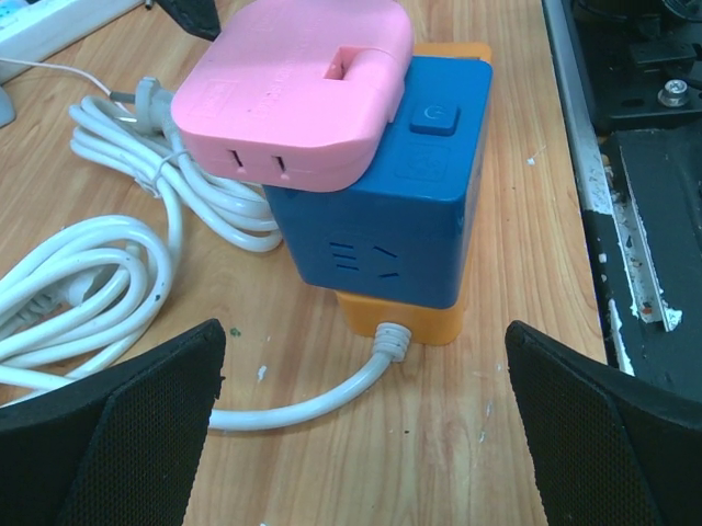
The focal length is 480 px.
the pink plug near <287, 98> separation from fingertips - 7.1cm
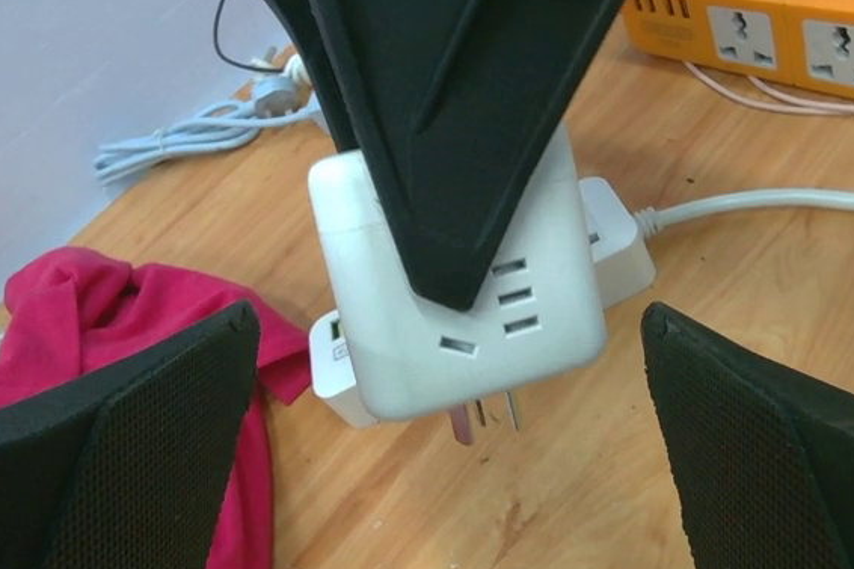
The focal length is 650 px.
the red cloth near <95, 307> separation from fingertips - 26.2cm
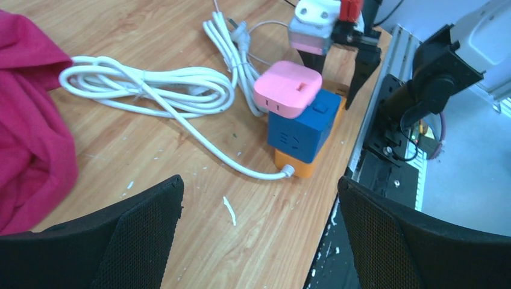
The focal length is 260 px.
the red cloth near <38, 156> separation from fingertips - 21.4cm
